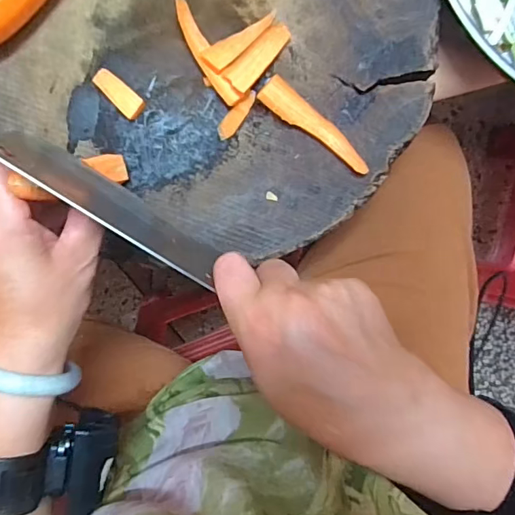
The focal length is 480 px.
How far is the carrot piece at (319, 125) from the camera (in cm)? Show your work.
Edge pixels: (265, 83), (366, 174)
True span: about 10.1 cm
Span in the image = sqrt((366 - 265)^2 + (174 - 83)^2) = 136 px
Distance from the camera = focal length * true span / span in the image = 480 * 10.1 / 136 = 35.6 cm
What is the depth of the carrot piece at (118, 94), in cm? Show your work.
Edge pixels: (96, 72), (140, 114)
True span: about 4.4 cm
Span in the image = sqrt((140 - 96)^2 + (114 - 72)^2) = 61 px
Distance from the camera = focal length * true span / span in the image = 480 * 4.4 / 61 = 34.6 cm
